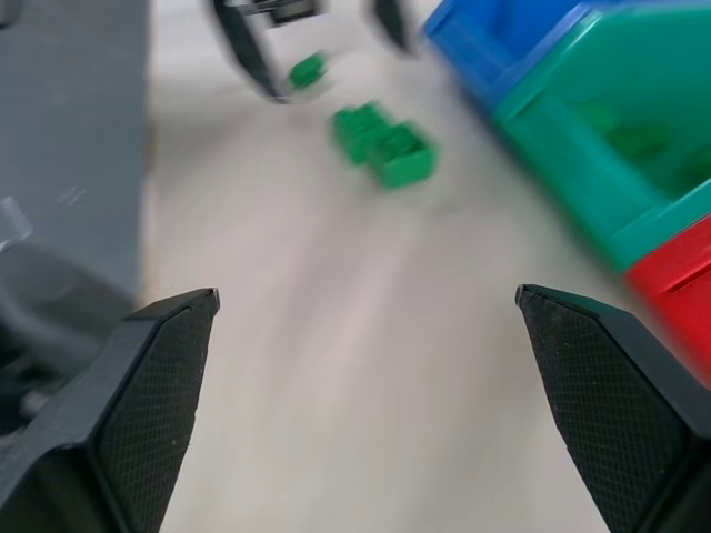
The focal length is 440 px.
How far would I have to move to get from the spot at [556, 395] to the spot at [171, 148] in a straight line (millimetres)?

Estimated: 274 mm.

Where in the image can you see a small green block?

[308, 69]

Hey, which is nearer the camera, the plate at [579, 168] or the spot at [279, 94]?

The camera can't see the plate from here.

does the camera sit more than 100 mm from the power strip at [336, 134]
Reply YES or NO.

This photo doesn't show any power strip.

